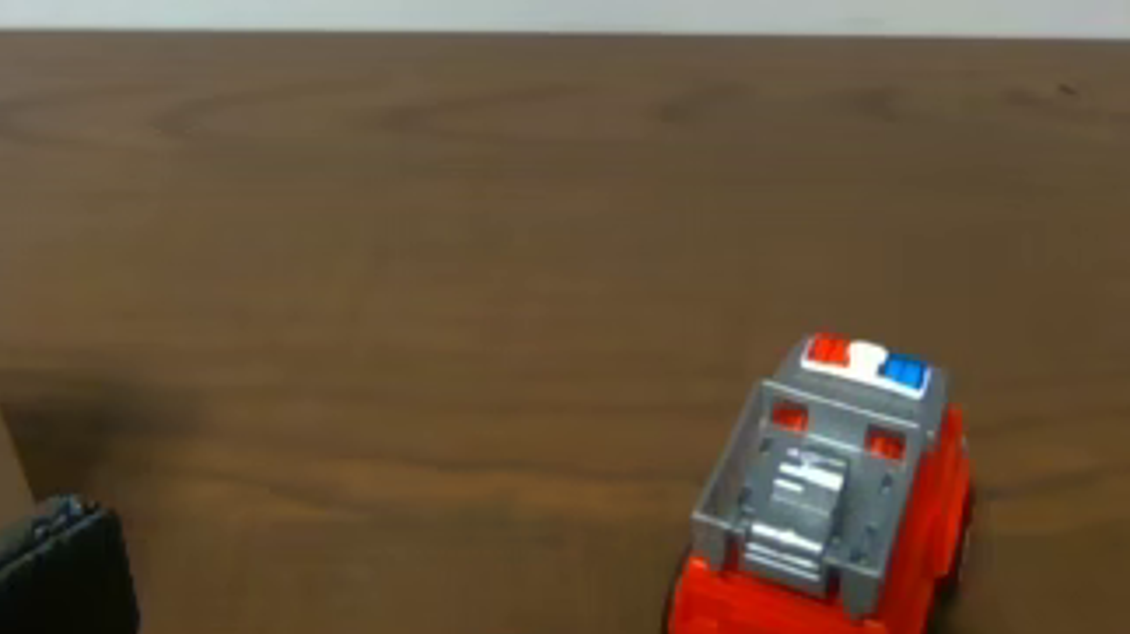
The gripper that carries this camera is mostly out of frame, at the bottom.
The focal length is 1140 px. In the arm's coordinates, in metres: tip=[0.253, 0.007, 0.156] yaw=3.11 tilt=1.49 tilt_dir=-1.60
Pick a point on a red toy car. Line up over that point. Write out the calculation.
Red toy car: pixel (813, 583)
Where the gripper would land: below the picture
Error right in the picture ~ 0.027 m
Error up in the picture ~ 0.094 m
Picture right, in the arm's axes = (cos(yaw), sin(yaw)) = (cos(3.11), sin(3.11)) = (-1.000, 0.032)
Picture up, in the arm's axes = (-sin(yaw), cos(yaw)) = (-0.032, -1.000)
Move = error right * picture right + error up * picture up = 0.027 * (-1.000, 0.032) + 0.094 * (-0.032, -1.000) = (-0.030, -0.093) m
Target = tip + move = (0.253, 0.007) + (-0.030, -0.093) = (0.223, -0.086) m
Length of the move = sqrt((-0.030)**2 + (-0.093)**2) = 0.098 m
Lined up already (within 0.02 m)? 0.098 >= 0.02, so no
